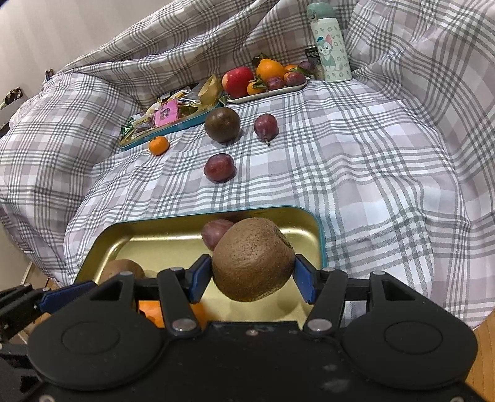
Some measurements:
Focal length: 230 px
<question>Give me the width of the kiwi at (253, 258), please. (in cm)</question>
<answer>4.9 cm.</answer>
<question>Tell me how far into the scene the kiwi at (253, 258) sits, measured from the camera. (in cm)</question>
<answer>12.0 cm.</answer>
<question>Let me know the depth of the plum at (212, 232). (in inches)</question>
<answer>9.5 in.</answer>
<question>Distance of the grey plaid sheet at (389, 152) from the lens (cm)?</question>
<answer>24.2 cm.</answer>
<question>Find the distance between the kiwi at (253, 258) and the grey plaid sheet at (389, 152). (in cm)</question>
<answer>22.4 cm.</answer>
